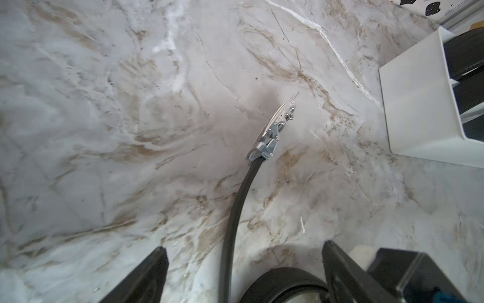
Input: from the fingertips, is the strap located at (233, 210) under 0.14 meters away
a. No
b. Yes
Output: b
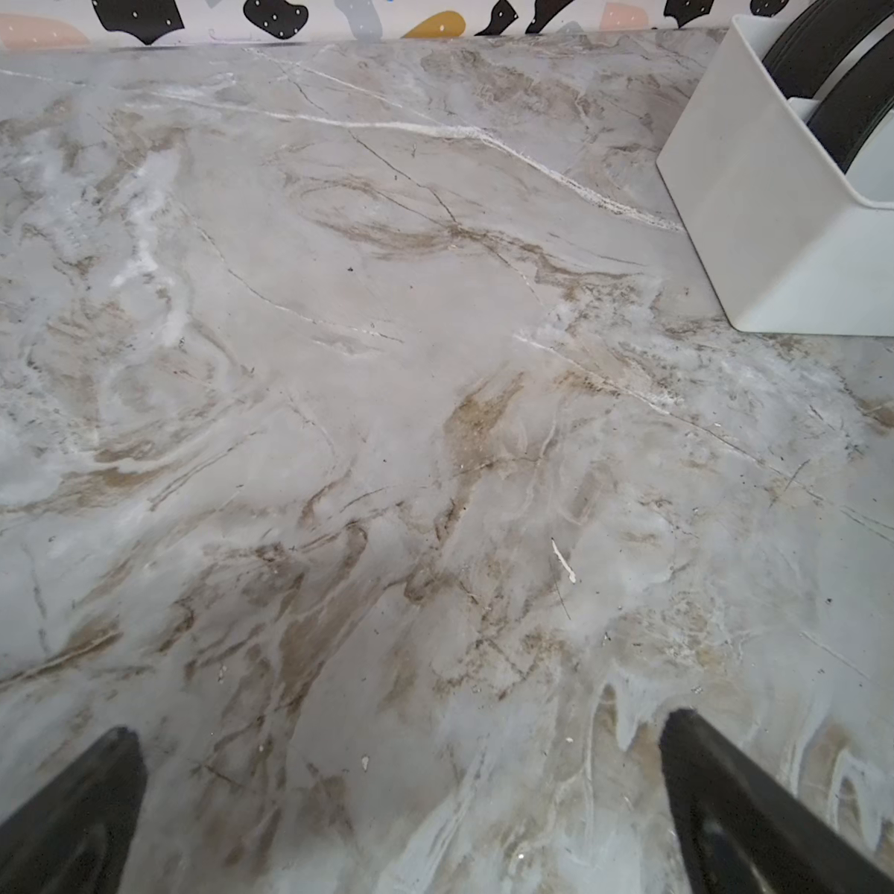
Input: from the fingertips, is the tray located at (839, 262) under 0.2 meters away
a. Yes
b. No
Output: b
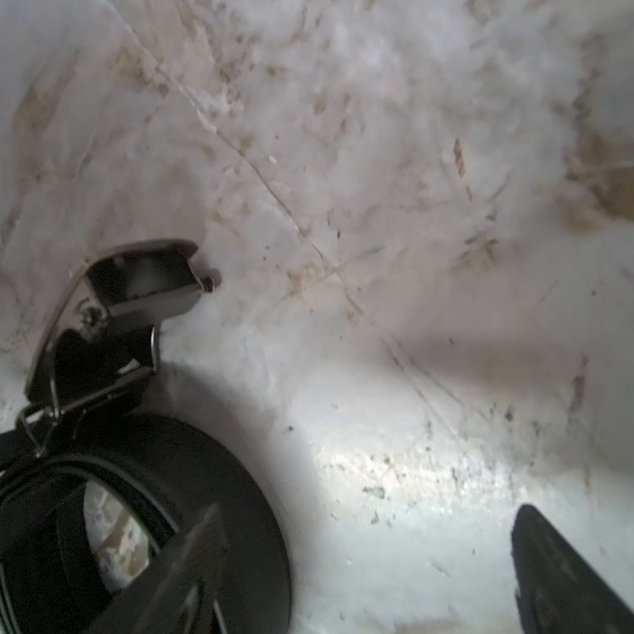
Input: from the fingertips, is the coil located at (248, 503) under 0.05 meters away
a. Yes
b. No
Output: b
